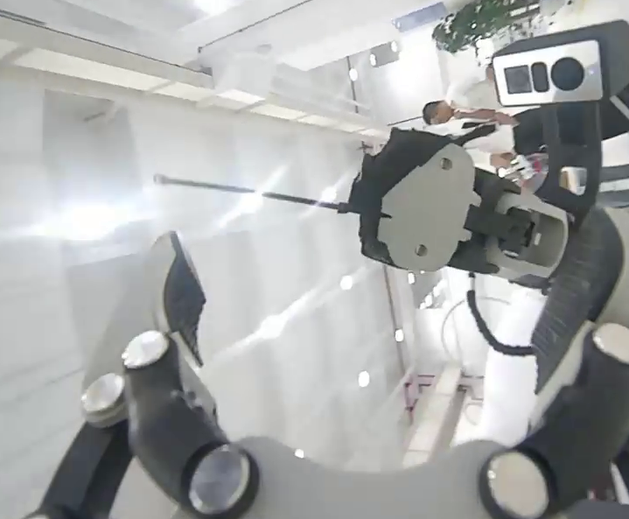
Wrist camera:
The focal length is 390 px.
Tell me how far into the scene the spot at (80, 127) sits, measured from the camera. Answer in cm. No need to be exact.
449
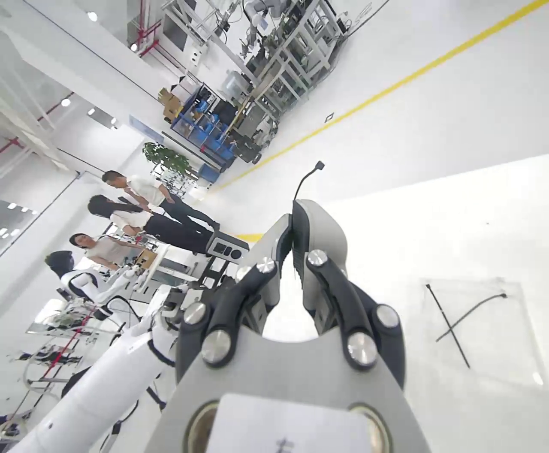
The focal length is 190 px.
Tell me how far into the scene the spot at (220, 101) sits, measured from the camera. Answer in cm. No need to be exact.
410
